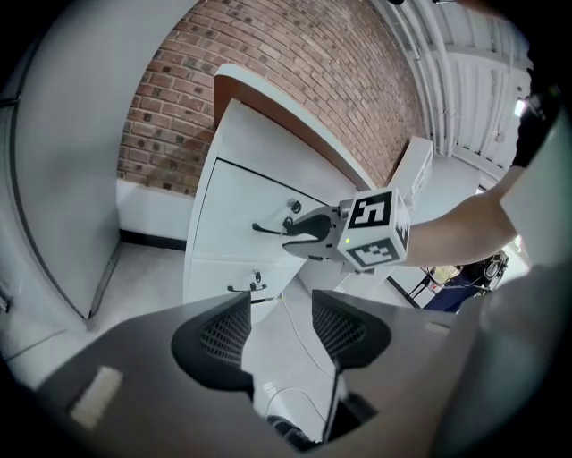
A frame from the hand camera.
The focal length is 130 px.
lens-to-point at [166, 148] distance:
18 in.
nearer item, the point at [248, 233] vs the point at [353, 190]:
The point at [248, 233].
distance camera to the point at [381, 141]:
40 in.
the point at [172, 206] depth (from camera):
23 in.
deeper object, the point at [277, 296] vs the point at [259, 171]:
The point at [277, 296].
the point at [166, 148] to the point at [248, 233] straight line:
25 in.
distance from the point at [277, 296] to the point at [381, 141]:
61 in.
